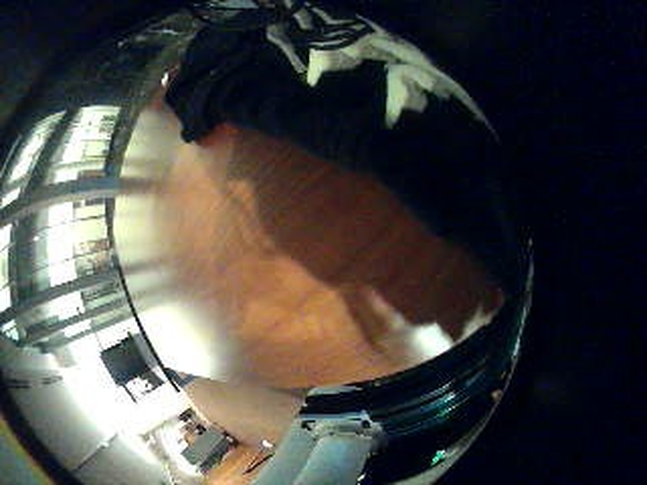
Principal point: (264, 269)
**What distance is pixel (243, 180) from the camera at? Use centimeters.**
Approx. 9.1 centimeters

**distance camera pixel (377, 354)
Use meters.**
Approx. 0.069 meters

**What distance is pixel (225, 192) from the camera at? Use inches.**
Approx. 4.0 inches

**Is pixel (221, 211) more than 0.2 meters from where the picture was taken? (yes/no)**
No

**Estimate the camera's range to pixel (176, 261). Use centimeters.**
Approx. 16.0 centimeters

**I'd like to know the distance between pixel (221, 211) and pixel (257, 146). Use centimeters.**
Approx. 5.2 centimeters

